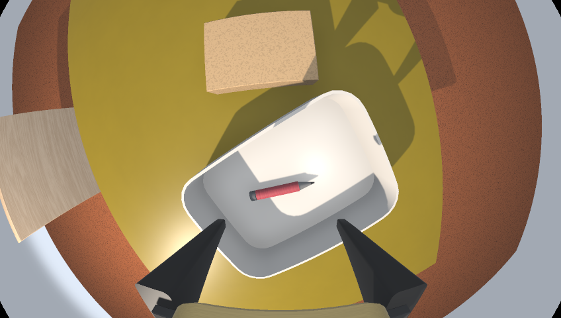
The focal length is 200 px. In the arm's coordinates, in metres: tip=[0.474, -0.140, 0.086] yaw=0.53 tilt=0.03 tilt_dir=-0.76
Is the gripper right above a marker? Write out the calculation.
Marker: at (278, 190)
Where the gripper would land: (280, 179)
Offset right in the picture ≈ -0.002 m
Offset up in the picture ≈ -0.011 m
Picture right, in the arm's axes = (cos(yaw), sin(yaw)) = (cos(0.53), sin(0.53)) = (0.863, 0.506)
Picture up, in the arm's axes = (-sin(yaw), cos(yaw)) = (-0.506, 0.863)
Move = offset right × picture right + offset up × picture up = -0.002 × (0.863, 0.506) + (-0.011) × (-0.506, 0.863) = (0.004, -0.011) m
Goal = tip + move = (0.474, -0.140) + (0.004, -0.011) = (0.478, -0.151) m
Distance to move = √(0.004² + (-0.011)²) = 0.012 m
Lined up (within 0.02 m)? 0.012 < 0.02, so yes
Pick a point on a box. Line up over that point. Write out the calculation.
Box: at (260, 52)
Where the gripper would land: (280, 179)
Offset right in the picture ≈ -0.022 m
Offset up in the picture ≈ 0.161 m
Picture right, in the arm's axes = (cos(yaw), sin(yaw)) = (cos(0.53), sin(0.53)) = (0.863, 0.506)
Picture up, in the arm's axes = (-sin(yaw), cos(yaw)) = (-0.506, 0.863)
Move = offset right × picture right + offset up × picture up = -0.022 × (0.863, 0.506) + 0.161 × (-0.506, 0.863) = (-0.100, 0.128) m
Goal = tip + move = (0.474, -0.140) + (-0.100, 0.128) = (0.374, -0.012) m
Distance to move = √((-0.100)² + 0.128²) = 0.162 m
Lined up to begin with (within 0.02 m)? 0.162 ≥ 0.02, so no
